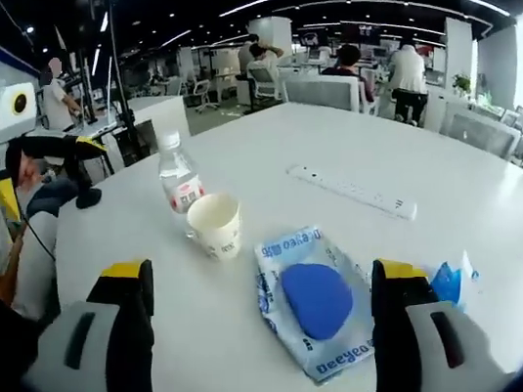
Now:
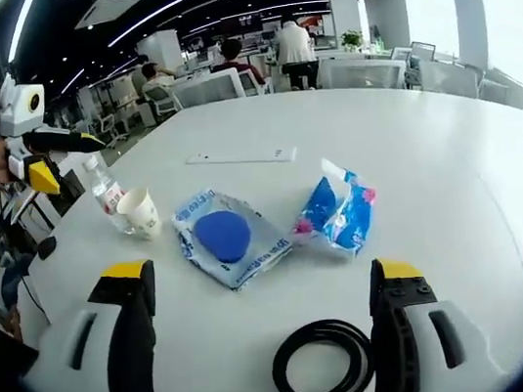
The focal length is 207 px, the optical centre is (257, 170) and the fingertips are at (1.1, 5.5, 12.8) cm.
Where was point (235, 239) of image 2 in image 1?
[330, 312]
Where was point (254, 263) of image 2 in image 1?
[347, 355]
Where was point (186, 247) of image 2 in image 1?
[264, 297]
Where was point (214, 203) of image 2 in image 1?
[317, 250]
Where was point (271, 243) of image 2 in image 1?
[371, 332]
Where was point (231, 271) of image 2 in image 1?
[313, 351]
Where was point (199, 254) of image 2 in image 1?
[279, 313]
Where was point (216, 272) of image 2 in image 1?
[295, 346]
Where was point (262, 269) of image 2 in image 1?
[354, 366]
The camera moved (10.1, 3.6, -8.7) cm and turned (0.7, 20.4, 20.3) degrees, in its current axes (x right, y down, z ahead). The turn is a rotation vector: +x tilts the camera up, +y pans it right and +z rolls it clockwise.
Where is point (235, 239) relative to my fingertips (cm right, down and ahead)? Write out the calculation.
In image 1: (330, 312)
Lens distortion: too large to triangulate
Estimated depth ~ 30.3 cm
Right of the camera ~ -3.4 cm
Down from the camera ~ 10.6 cm
From the fingertips = (right, down, depth) - fingertips = (-3.4, 10.6, 30.3) - (1.1, 5.5, 12.8) = (-4.5, 5.1, 17.5) cm
Between the fingers? no
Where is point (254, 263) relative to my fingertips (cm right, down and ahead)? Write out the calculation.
In image 1: (347, 355)
Lens distortion: too large to triangulate
Estimated depth ~ 25.3 cm
Right of the camera ~ -0.3 cm
Down from the camera ~ 12.2 cm
From the fingertips = (right, down, depth) - fingertips = (-0.3, 12.2, 25.3) - (1.1, 5.5, 12.8) = (-1.4, 6.7, 12.5) cm
Between the fingers? no
